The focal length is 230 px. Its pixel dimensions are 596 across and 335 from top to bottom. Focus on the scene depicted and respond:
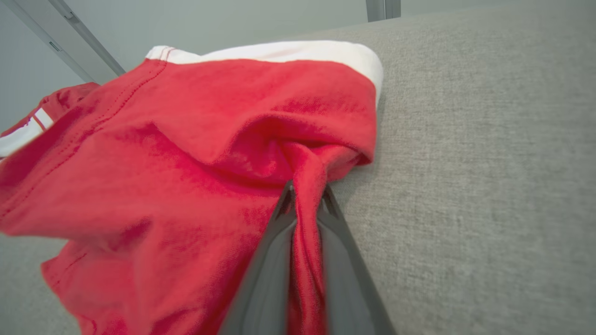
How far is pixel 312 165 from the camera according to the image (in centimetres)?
8.7

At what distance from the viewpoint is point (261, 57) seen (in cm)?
12.8

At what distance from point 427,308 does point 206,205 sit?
0.287 feet

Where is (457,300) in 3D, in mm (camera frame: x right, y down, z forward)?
(53, 44, 73)

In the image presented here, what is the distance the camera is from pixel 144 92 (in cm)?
13.1

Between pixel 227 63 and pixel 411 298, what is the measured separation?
0.456 feet

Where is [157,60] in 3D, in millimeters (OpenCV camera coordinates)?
(-93, -71, 150)

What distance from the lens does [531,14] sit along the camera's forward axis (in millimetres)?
163

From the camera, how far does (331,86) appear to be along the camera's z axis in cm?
9.9

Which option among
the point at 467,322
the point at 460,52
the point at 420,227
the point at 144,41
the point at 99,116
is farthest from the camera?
the point at 144,41

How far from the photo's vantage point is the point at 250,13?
582 millimetres

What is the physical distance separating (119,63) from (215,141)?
107.9 cm

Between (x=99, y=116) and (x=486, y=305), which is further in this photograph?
(x=99, y=116)

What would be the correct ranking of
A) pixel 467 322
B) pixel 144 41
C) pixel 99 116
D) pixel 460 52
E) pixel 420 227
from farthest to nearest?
pixel 144 41 → pixel 460 52 → pixel 99 116 → pixel 420 227 → pixel 467 322

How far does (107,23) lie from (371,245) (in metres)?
1.047

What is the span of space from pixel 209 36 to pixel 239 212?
74.4cm

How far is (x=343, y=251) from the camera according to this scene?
0.211ft

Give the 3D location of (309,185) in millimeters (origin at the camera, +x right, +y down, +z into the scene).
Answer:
(5, 7, 84)

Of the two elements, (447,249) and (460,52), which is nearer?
(447,249)

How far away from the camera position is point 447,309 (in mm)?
72

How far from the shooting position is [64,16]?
709mm

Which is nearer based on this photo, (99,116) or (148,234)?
(148,234)
